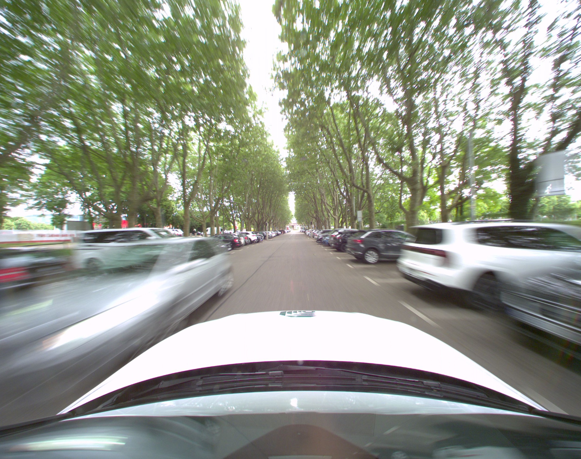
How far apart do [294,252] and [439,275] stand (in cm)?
1113

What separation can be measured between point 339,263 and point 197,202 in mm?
39270

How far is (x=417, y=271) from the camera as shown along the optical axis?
15.1 feet

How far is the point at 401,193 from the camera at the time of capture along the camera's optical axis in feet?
93.3

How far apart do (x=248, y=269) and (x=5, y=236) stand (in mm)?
44707

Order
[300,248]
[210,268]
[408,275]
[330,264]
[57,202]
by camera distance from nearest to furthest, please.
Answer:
[210,268] → [408,275] → [330,264] → [300,248] → [57,202]

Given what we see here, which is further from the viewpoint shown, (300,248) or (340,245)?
(300,248)

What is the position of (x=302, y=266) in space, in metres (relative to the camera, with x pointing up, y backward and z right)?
(-1.55, -8.97, 0.33)

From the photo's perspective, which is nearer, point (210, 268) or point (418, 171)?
point (210, 268)

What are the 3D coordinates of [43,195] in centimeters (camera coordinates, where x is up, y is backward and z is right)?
(605, -4136, -4772)

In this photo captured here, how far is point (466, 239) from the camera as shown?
4.19 metres

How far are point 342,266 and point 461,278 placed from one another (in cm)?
481

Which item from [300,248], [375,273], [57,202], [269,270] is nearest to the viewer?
[375,273]

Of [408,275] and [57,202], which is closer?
[408,275]

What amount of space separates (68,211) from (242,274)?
5851 cm

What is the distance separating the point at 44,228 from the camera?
115 feet

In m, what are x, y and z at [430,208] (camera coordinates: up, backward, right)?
(3.63, -40.84, 25.62)

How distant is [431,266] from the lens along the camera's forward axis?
14.0 ft

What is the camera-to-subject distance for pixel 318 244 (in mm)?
21011

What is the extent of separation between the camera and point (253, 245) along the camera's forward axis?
77.2 ft

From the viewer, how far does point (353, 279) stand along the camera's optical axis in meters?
6.36

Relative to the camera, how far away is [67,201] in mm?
44639

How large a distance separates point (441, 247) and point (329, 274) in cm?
364
